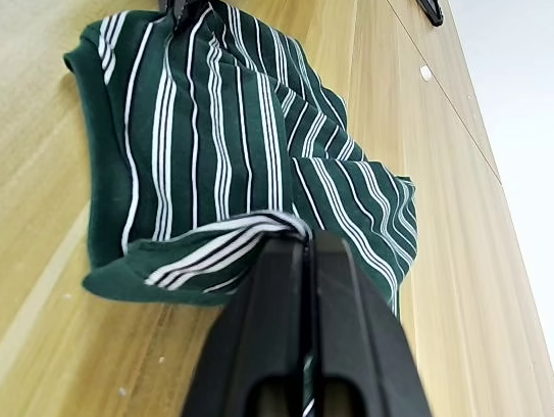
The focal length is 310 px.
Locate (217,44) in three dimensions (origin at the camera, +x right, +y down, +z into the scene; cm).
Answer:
(-4.1, -11.5, 22.0)

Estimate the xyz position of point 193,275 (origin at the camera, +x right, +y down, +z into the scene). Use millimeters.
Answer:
(-25, 20, 92)

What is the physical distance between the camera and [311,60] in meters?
0.31

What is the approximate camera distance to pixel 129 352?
131 millimetres

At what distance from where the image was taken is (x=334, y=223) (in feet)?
0.67

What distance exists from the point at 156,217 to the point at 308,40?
26.3 centimetres

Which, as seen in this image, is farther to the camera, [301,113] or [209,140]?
[301,113]

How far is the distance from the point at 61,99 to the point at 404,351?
0.590 ft

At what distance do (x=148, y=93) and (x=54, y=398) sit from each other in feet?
0.46

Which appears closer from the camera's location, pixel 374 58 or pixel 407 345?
pixel 407 345

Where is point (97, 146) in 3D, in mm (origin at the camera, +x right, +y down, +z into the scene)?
(-85, -29, 148)

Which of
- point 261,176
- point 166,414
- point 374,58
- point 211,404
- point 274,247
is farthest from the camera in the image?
point 374,58

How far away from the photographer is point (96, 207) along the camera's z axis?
0.453ft

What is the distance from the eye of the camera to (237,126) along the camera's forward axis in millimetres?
187

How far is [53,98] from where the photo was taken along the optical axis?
0.497ft

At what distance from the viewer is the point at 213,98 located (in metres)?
0.19

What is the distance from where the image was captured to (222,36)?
0.755ft

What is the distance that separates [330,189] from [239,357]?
0.539 ft

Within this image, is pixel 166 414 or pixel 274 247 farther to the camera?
pixel 166 414

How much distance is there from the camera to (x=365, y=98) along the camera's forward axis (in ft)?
1.16

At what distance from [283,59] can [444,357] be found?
304 millimetres

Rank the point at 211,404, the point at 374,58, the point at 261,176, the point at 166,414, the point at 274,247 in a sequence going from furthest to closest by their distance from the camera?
the point at 374,58
the point at 261,176
the point at 166,414
the point at 274,247
the point at 211,404
